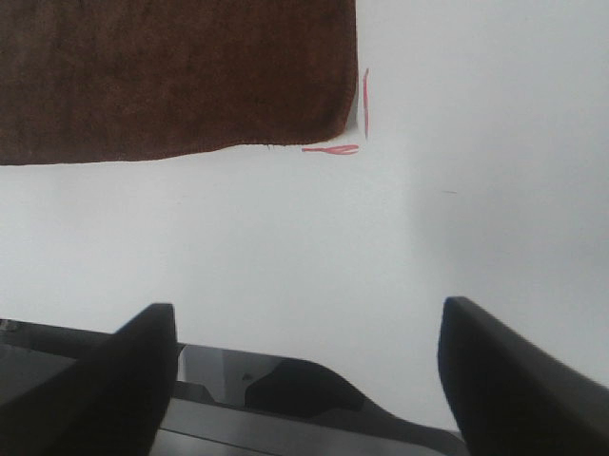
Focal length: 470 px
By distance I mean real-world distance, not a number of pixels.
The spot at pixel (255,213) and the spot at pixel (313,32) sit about 0.10 meters from each other.
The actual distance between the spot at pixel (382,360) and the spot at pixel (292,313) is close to 0.06 meters.
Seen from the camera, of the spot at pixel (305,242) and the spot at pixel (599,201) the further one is the spot at pixel (305,242).
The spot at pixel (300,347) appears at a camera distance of 0.27 meters.
